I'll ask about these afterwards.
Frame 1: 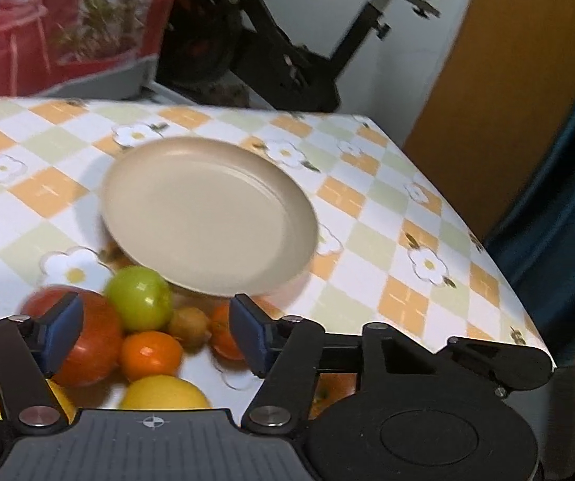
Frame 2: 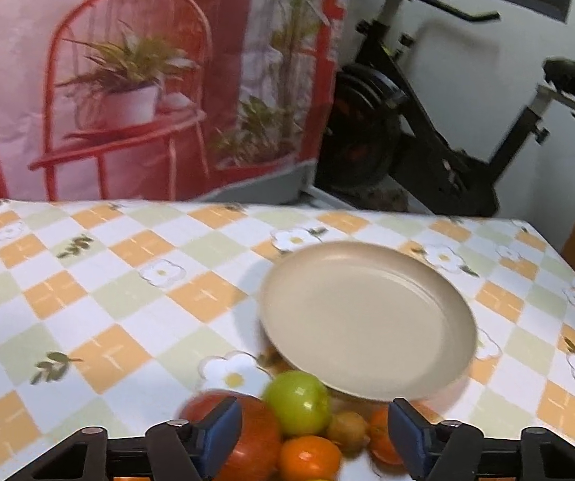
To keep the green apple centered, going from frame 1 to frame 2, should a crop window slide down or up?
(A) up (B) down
(B) down
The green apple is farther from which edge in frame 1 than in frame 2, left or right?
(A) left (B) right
(B) right
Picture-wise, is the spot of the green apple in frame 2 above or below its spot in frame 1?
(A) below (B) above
(A) below
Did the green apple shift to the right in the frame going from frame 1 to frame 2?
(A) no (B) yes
(B) yes
